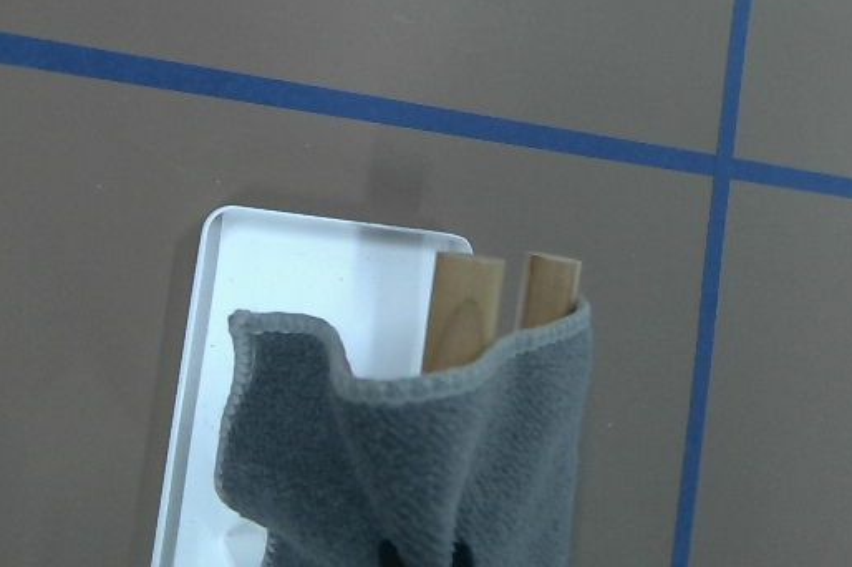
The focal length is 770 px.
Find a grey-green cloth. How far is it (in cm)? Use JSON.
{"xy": [360, 471], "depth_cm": 12.4}
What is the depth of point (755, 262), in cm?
36.9
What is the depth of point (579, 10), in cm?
32.7
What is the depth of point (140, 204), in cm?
26.4
